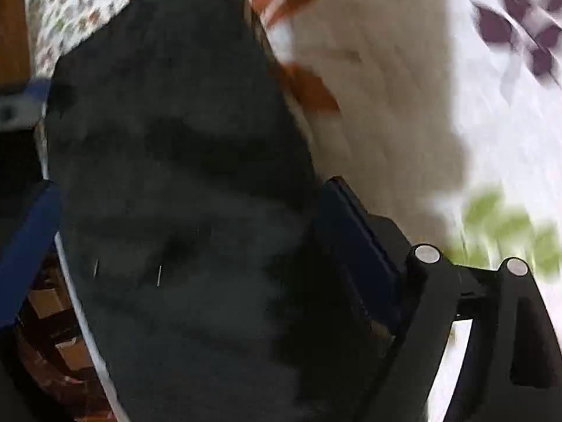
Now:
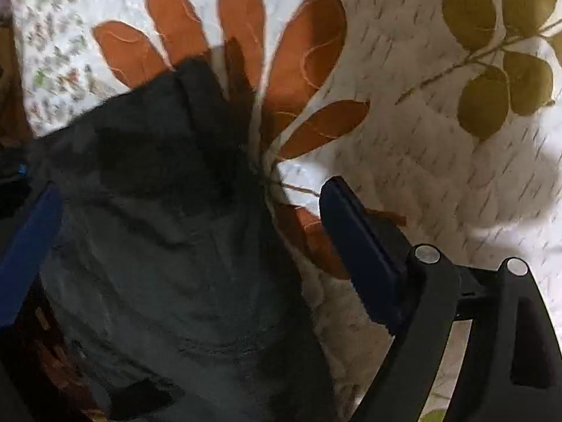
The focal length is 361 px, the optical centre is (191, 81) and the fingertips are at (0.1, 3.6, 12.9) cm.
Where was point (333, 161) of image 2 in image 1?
[301, 22]
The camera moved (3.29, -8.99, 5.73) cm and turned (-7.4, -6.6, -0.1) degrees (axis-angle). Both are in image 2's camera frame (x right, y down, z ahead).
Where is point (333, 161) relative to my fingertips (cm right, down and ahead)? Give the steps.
In image 1: (301, 22)
Lens distortion: significant, but it mostly cancels in the depth
Corrected for the turn = (301, 22) rotated by (7.4, 6.6, 0.1) degrees = (353, -31)
Parallax in y = -31 - 161 = -192 px
Pixels from centre = -31 - 81 = -112 px
Depth = (focal length × move down - pixels from centre × move ahead) / parallax = (361 × (-8.99) - (-112) × 5.73) / (-192) = (-3245.39 - (-641.76)) / (-192) = -2603.63 / (-192) = 13.6 cm
Right of the camera ≈ 5.8 cm
Down from the camera ≈ 3.3 cm
Offset = (right, down, depth) - fingertips = (5.8, 3.3, 13.6) - (0.1, 3.6, 12.9) = (5.7, -0.3, 0.7) cm
Between the fingers? no
